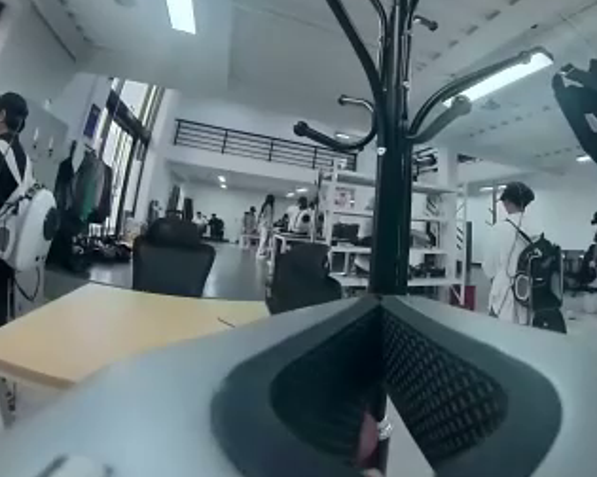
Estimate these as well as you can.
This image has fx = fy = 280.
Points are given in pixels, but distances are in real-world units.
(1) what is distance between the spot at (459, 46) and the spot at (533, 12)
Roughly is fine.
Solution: 72 centimeters.
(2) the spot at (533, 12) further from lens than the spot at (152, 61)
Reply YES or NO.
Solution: NO.
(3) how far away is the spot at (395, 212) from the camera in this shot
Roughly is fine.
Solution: 33 centimeters.
